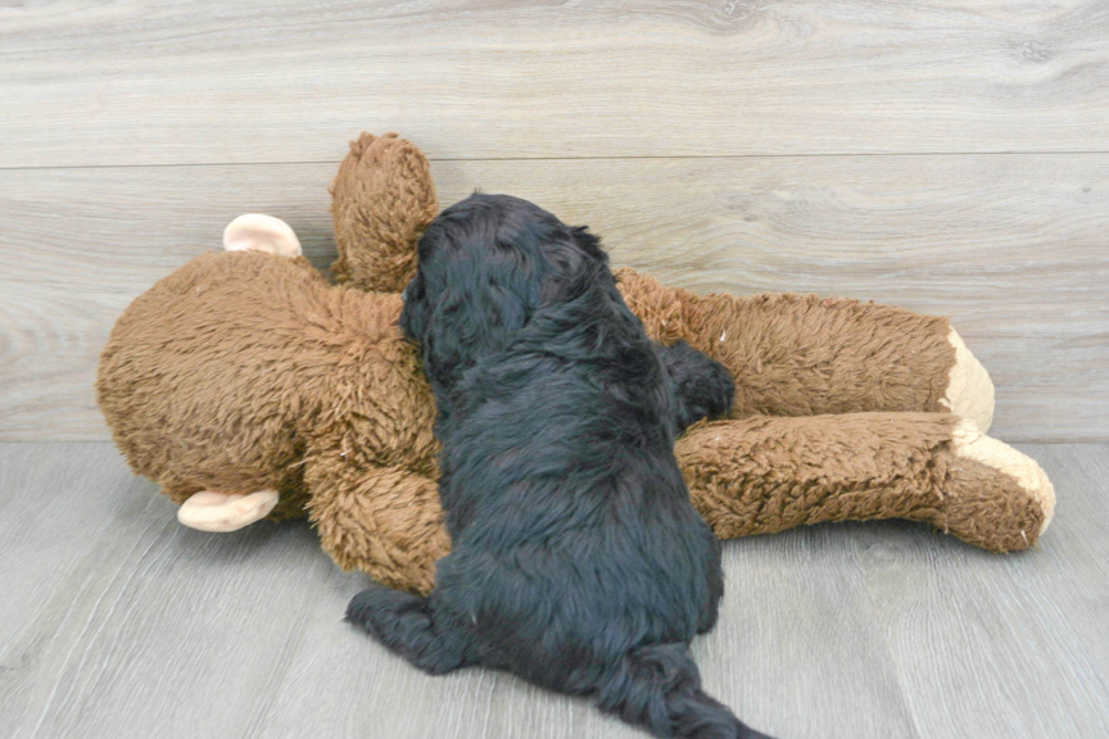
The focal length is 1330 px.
1. I'd like the real length of the brown teddy bear, please.
51.9 centimeters.
2. distance from camera to the brown teddy bear?
70.1 centimeters.
3. I'm wondering whether the brown teddy bear is less wide than 12 centimeters. Yes or no?
No.
4. What is the distance between the camera and the fluffy black puppy at (x=562, y=483)?
62.3 centimeters.
